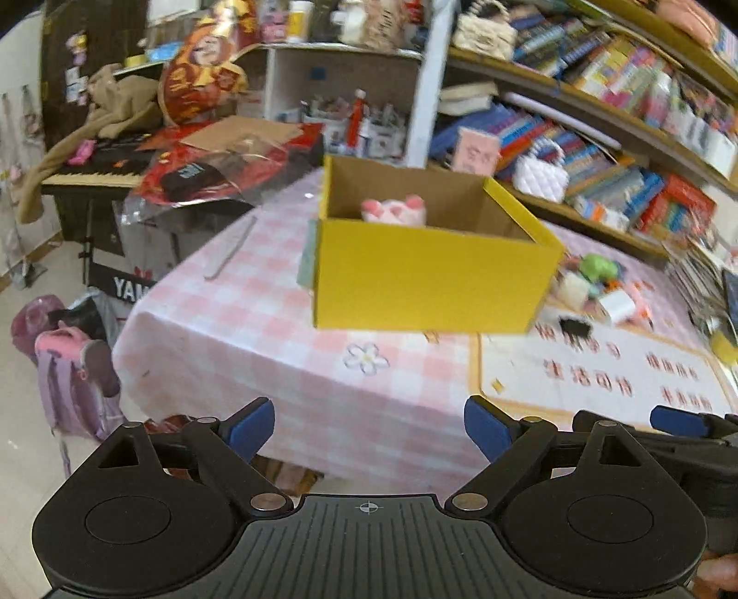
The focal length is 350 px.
1. What distance is pixel (607, 120) from the camera at, in mm?
608
2. What distance is the table at (258, 332) from the camera at, in mm?
322
3. What distance is the keyboard at (92, 173) from the camera at, in mm?
643
4. What distance is pixel (229, 178) from the camera at, in mm?
543
5. What distance is pixel (283, 185) from the camera at, in mm?
614
6. What distance is pixel (161, 334) from the camera at, in mm?
326
7. Need depth of pixel (632, 202) from the camera. Measure in mm.
677
